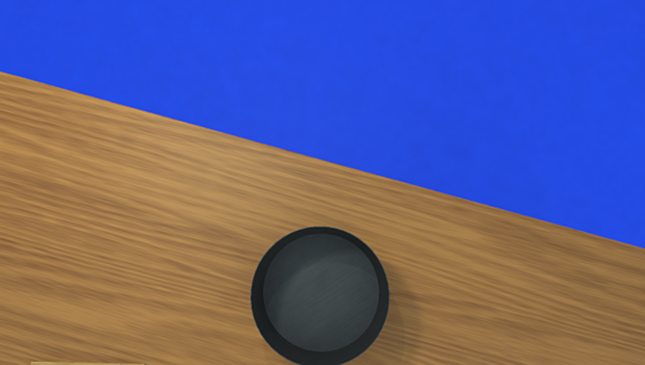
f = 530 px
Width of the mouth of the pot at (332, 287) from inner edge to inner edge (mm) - 205mm
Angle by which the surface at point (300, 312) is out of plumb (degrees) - 90°
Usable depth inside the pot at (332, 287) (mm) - 81mm
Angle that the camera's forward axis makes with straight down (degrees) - 8°
